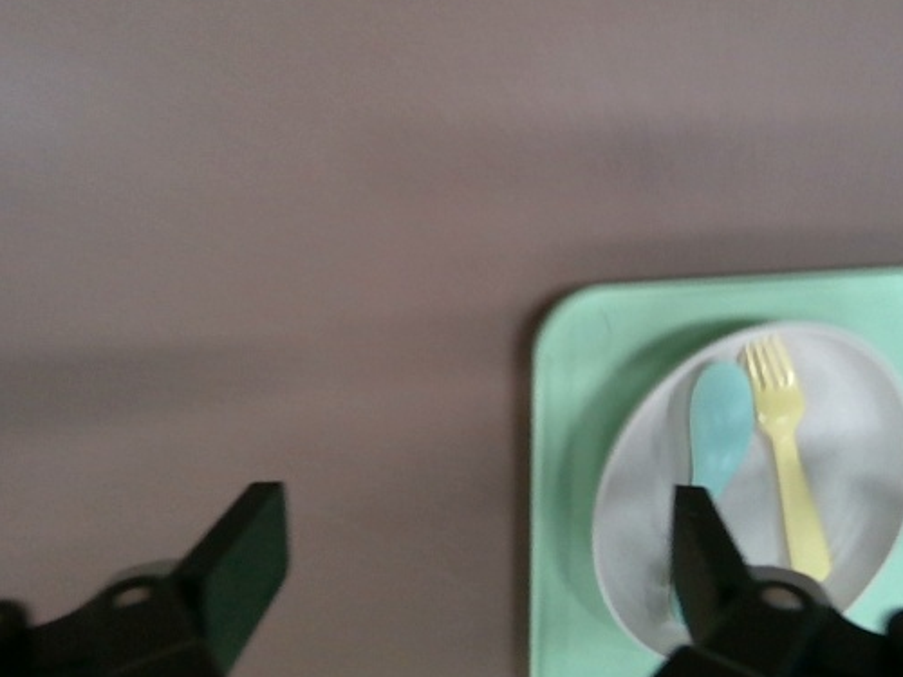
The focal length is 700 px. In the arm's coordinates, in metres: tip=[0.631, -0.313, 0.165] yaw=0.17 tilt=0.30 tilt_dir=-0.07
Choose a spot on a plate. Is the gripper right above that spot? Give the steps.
Plate: at (855, 432)
Spot straight below the gripper: (395, 348)
Error right in the picture ≈ 0.263 m
Error up in the picture ≈ -0.075 m
Picture right, in the arm's axes = (cos(yaw), sin(yaw)) = (cos(0.17), sin(0.17)) = (0.986, 0.169)
Picture up, in the arm's axes = (-sin(yaw), cos(yaw)) = (-0.169, 0.986)
Move = error right × picture right + error up × picture up = 0.263 × (0.986, 0.169) + (-0.075) × (-0.169, 0.986) = (0.272, -0.030) m
Goal = tip + move = (0.631, -0.313) + (0.272, -0.030) = (0.903, -0.343) m
Length of the move = √(0.272² + (-0.030)²) = 0.274 m
Lined up (within 0.02 m)? 0.274 ≥ 0.02, so no
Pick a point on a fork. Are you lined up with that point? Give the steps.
Fork: at (779, 401)
Spot straight below the gripper: (395, 348)
Error right in the picture ≈ 0.207 m
Error up in the picture ≈ -0.048 m
Picture right, in the arm's axes = (cos(yaw), sin(yaw)) = (cos(0.17), sin(0.17)) = (0.986, 0.169)
Picture up, in the arm's axes = (-sin(yaw), cos(yaw)) = (-0.169, 0.986)
Move = error right × picture right + error up × picture up = 0.207 × (0.986, 0.169) + (-0.048) × (-0.169, 0.986) = (0.212, -0.012) m
Goal = tip + move = (0.631, -0.313) + (0.212, -0.012) = (0.843, -0.325) m
Length of the move = √(0.212² + (-0.012)²) = 0.212 m
Lined up (within 0.02 m)? 0.212 ≥ 0.02, so no
